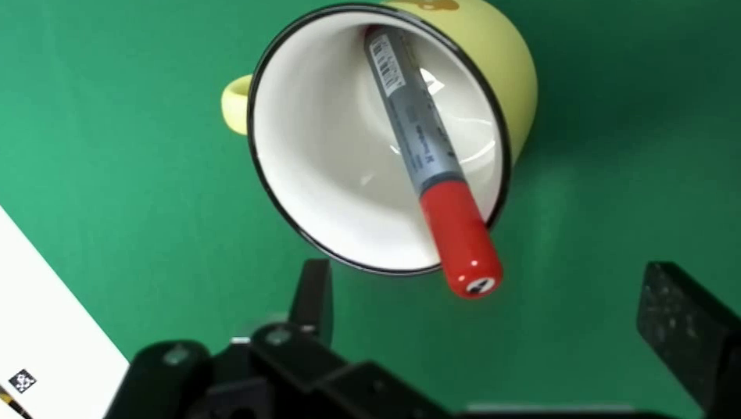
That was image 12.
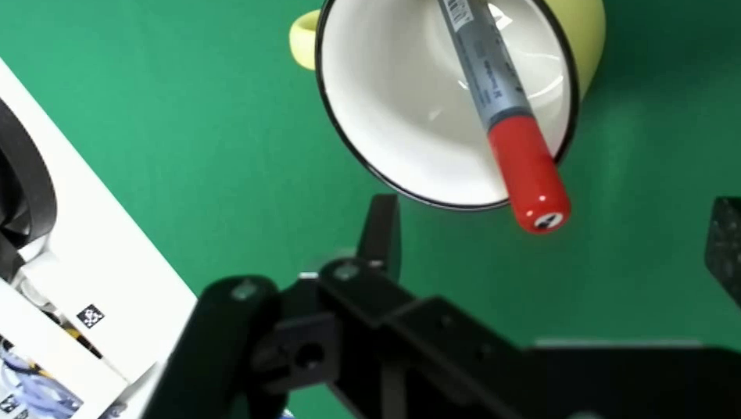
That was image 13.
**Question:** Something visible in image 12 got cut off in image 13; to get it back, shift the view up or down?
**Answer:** up

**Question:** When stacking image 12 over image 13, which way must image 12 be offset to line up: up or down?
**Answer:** up

